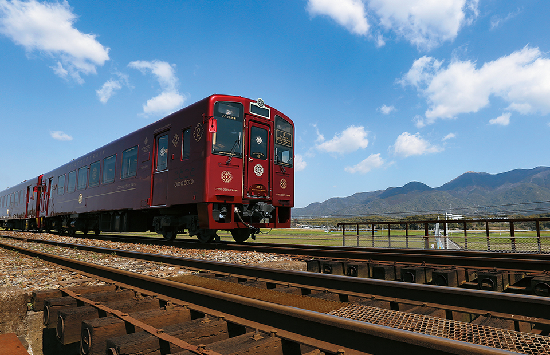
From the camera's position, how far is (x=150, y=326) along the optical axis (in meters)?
2.43

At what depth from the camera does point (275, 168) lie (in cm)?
1041

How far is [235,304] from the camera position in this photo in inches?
108

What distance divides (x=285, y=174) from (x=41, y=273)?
6.93m

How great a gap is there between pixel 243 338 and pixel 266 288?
1.93m

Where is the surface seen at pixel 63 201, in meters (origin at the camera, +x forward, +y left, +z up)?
(17.75, 11.15, -1.25)

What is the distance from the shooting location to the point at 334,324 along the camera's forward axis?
2.09 metres

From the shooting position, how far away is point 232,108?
941cm

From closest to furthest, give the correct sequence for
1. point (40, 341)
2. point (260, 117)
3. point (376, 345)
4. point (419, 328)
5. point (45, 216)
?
point (376, 345) → point (419, 328) → point (40, 341) → point (260, 117) → point (45, 216)

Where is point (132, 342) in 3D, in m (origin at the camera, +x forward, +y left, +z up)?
(2.07, 0.87, -1.02)

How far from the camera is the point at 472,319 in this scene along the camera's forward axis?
3070 mm

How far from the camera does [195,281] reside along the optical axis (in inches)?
165

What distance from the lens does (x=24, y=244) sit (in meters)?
12.3

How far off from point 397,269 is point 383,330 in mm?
3473

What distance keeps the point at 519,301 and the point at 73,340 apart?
3.58 m

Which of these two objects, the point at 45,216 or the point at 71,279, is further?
the point at 45,216

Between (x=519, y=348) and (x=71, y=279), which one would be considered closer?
(x=519, y=348)

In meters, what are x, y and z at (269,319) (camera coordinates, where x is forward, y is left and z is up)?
(2.48, 0.04, -1.05)

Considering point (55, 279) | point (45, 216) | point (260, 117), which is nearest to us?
point (55, 279)

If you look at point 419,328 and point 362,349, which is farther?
point 419,328

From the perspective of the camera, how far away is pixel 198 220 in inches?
358

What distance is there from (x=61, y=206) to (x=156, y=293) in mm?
17602

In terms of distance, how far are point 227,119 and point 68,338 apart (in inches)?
281
